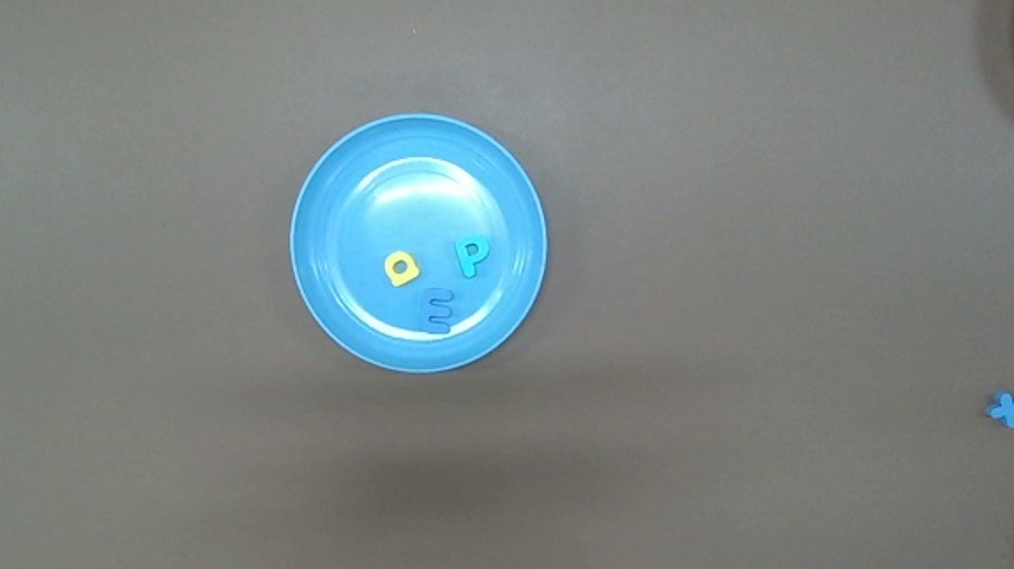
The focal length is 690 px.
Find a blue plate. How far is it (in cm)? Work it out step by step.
Pixel: (419, 228)
Opposite edges: (328, 152), (510, 334)
Size in the image = √((510 − 328)² + (334 − 152)²) = 257 px
True size ≈ 19.7 cm
Depth = focal length × true size / size in the image = 690 × 19.7 / 257 = 52.9 cm
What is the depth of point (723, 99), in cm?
52.3
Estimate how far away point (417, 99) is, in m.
0.530
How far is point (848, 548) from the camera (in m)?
0.581
